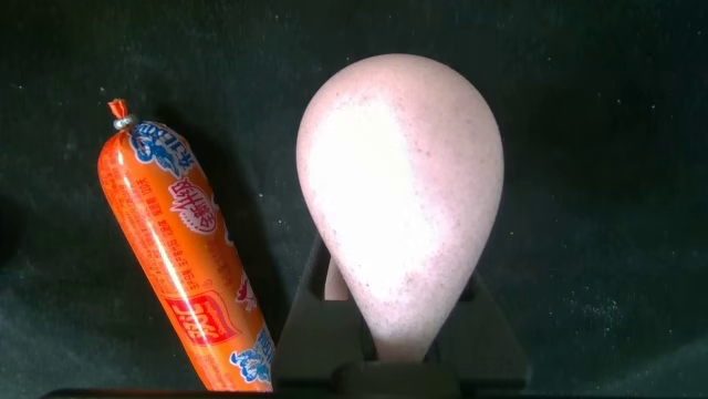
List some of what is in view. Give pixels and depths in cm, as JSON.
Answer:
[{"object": "fruit", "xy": [401, 211], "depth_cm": 7.2}]

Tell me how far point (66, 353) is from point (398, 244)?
17.0 cm

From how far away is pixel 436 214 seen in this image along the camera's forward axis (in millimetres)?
72

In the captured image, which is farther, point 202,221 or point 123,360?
point 123,360

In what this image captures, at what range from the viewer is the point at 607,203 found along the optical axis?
0.119 meters

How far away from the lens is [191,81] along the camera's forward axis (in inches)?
4.07

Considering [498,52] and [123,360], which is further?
[123,360]

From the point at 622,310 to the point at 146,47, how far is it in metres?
0.192

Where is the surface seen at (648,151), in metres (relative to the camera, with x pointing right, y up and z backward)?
(0.093, 0.016, -0.111)

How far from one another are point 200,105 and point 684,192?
157 mm

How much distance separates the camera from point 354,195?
7.6cm

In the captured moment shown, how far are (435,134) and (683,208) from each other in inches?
4.21

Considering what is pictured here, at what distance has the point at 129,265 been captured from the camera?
13.4cm

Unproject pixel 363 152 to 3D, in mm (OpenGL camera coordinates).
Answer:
(3, 11, -75)

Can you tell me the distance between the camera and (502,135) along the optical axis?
110mm

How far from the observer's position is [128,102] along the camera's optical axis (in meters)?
0.107

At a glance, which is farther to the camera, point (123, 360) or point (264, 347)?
point (123, 360)

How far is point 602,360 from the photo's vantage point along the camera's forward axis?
6.17 inches
